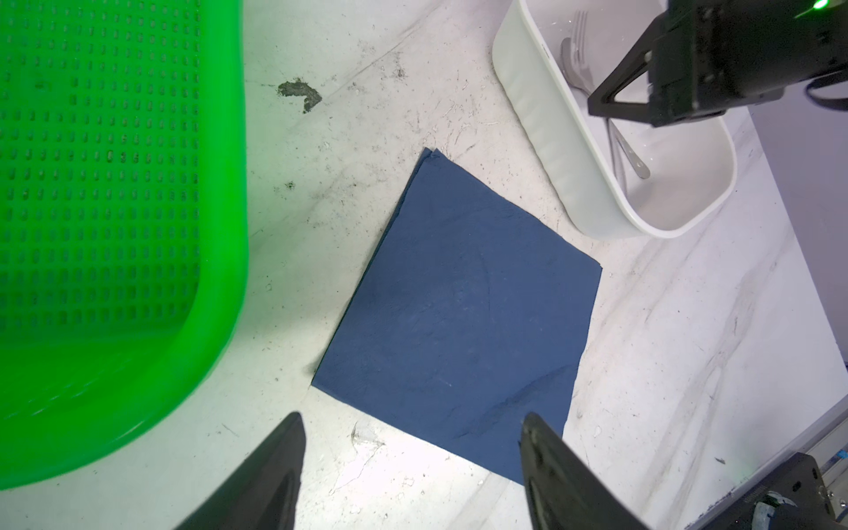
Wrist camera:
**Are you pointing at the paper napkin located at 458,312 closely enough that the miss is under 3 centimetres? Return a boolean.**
false

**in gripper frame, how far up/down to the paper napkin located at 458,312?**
5.6 centimetres down

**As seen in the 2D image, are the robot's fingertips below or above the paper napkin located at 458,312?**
below

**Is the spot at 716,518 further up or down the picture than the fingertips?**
down

